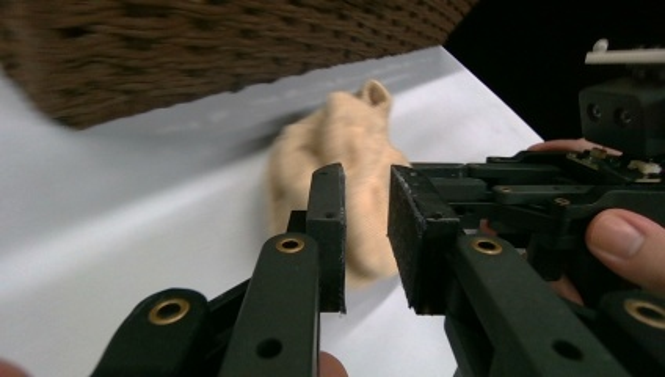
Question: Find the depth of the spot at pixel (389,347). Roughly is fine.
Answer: Looks like 141 mm.

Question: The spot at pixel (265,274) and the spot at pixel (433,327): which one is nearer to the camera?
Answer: Should be the spot at pixel (265,274).

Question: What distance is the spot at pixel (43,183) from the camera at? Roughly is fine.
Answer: Its depth is about 115 mm.

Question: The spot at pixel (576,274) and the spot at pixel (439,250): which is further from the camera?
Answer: The spot at pixel (576,274).

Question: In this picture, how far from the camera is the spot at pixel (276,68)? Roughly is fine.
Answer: Looks like 197 mm.

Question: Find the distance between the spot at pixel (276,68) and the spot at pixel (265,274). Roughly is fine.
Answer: Looks like 159 mm.

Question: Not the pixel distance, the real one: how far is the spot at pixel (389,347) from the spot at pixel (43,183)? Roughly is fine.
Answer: Approximately 142 mm.

